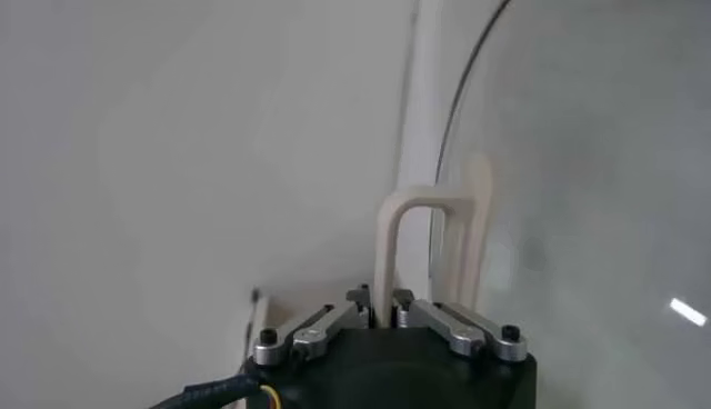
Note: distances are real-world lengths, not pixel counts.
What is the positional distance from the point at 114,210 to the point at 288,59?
33.2 centimetres

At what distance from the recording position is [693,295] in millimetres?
129

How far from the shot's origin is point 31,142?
18.57 inches

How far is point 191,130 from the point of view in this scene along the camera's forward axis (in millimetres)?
487

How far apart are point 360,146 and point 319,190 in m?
0.090

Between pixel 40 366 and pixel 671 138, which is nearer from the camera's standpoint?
pixel 671 138

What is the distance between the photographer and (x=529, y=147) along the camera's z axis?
0.222m

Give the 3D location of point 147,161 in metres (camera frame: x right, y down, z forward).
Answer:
(-0.291, -0.064, 0.498)

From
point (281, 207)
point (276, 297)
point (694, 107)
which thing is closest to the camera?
point (694, 107)

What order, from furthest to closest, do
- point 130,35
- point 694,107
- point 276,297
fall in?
point 276,297 → point 130,35 → point 694,107

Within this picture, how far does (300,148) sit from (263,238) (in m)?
0.156

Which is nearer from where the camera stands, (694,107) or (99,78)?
(694,107)

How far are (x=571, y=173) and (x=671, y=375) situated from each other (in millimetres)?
95

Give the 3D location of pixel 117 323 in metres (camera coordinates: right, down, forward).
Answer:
(-0.409, 0.196, 0.611)

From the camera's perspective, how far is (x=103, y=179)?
0.503 meters

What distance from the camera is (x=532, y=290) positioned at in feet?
0.710

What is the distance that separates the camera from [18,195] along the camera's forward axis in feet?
1.636

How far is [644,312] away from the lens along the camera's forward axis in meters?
0.147

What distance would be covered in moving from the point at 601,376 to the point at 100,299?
68.2 centimetres

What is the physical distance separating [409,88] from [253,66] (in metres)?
0.201

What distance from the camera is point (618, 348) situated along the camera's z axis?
0.159m

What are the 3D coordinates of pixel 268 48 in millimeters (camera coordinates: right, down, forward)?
(-114, -200, 455)

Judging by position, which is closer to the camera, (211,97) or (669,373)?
(669,373)
